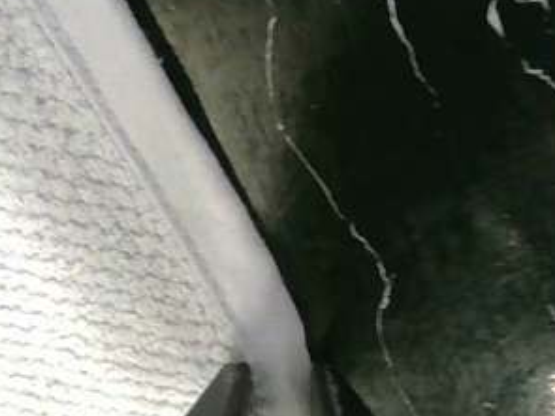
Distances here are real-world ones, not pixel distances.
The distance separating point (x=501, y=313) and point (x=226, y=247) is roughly 2 inches.
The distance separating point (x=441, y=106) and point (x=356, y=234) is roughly 1 inch.
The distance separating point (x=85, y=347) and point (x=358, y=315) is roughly 2 inches.
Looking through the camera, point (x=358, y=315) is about 5 inches away.
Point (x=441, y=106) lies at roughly 5 inches from the camera.
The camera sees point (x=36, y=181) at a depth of 5 inches.
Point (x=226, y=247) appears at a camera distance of 5 inches.
